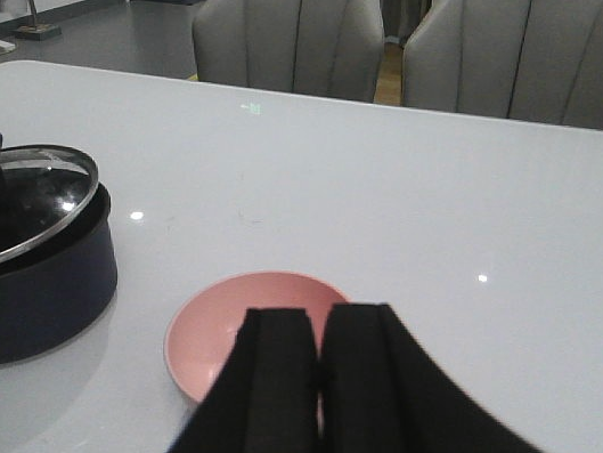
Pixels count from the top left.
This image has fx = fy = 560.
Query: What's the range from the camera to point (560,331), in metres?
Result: 0.470
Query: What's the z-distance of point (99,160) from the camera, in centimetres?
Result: 73.2
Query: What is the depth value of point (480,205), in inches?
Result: 25.2
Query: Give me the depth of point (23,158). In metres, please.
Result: 0.483
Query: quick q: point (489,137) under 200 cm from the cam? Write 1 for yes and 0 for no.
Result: 1
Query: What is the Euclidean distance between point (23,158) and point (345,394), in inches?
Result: 18.7
